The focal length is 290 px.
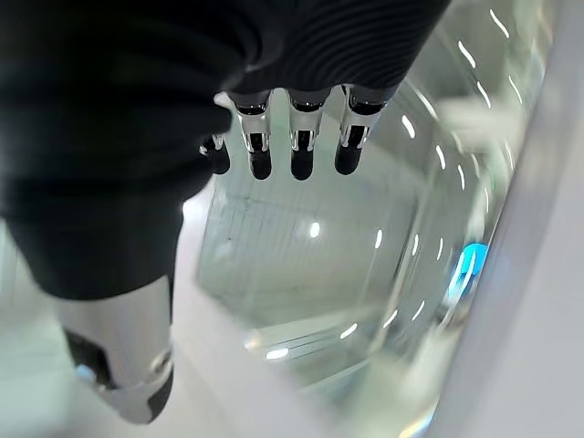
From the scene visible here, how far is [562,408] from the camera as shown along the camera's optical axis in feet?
0.989

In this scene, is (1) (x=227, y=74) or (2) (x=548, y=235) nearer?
(1) (x=227, y=74)

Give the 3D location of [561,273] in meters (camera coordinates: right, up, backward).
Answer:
(0.319, -0.048, -0.315)

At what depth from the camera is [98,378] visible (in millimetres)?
69

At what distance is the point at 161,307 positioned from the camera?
7.1cm

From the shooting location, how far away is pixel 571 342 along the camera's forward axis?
0.304m

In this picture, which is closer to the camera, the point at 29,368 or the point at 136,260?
the point at 136,260

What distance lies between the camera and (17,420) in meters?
0.257

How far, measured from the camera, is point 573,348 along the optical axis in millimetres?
302

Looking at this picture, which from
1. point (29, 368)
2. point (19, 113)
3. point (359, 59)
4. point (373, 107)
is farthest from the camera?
point (29, 368)

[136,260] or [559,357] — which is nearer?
[136,260]

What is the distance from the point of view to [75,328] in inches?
2.45

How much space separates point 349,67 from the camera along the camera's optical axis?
0.261 ft

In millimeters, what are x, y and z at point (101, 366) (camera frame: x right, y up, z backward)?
(-40, -31, -67)

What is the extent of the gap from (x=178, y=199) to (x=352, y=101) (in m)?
0.078

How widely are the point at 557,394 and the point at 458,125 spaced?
0.342 metres

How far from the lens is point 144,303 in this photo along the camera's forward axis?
65 mm

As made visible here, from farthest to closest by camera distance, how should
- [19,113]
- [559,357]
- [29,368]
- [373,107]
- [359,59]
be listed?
[559,357]
[29,368]
[373,107]
[359,59]
[19,113]

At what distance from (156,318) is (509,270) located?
42.5 cm

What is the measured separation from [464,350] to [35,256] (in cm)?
46.5

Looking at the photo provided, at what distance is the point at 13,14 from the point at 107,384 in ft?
0.245

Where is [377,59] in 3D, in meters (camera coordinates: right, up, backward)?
(0.027, 0.045, -0.076)

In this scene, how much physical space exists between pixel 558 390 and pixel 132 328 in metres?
0.447
